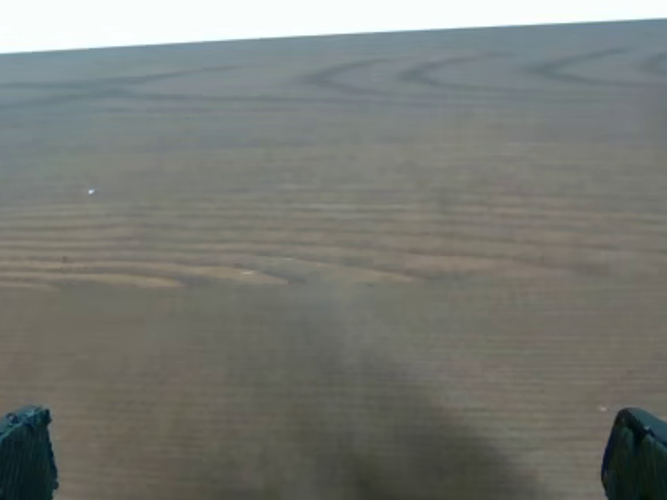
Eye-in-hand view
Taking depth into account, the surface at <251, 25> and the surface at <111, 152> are 22cm apart.
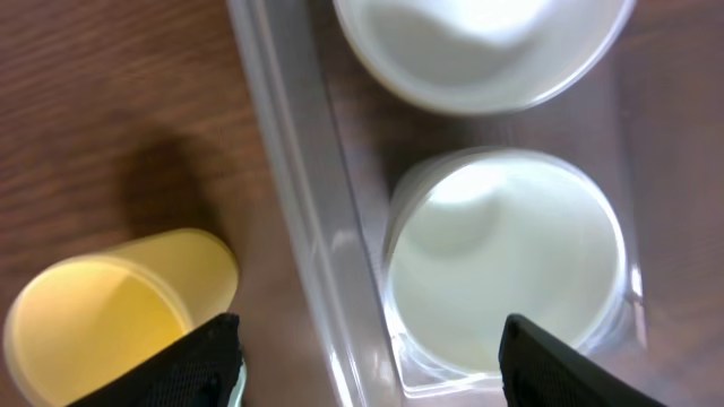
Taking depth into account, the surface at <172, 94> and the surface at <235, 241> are 9cm apart.
